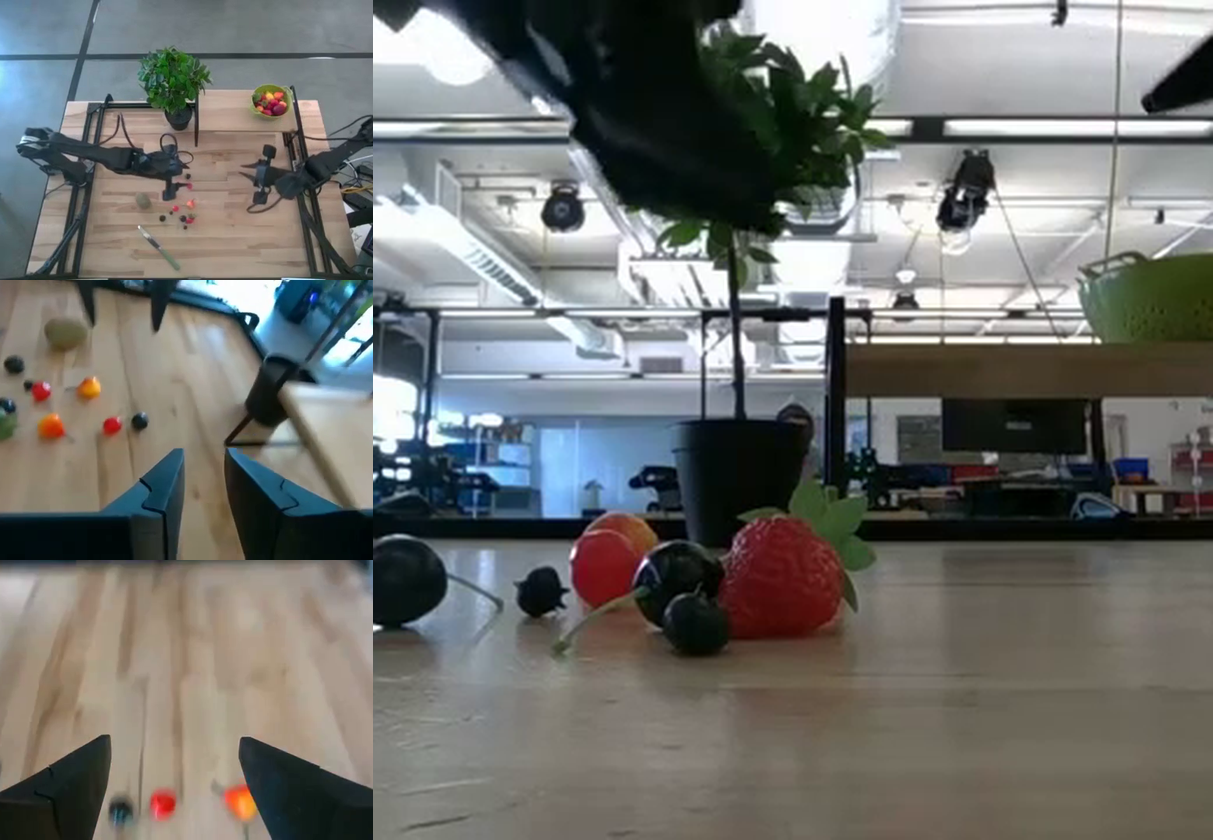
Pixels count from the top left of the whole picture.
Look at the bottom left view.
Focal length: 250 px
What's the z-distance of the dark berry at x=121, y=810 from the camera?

9.2 inches

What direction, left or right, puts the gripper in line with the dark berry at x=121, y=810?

Left

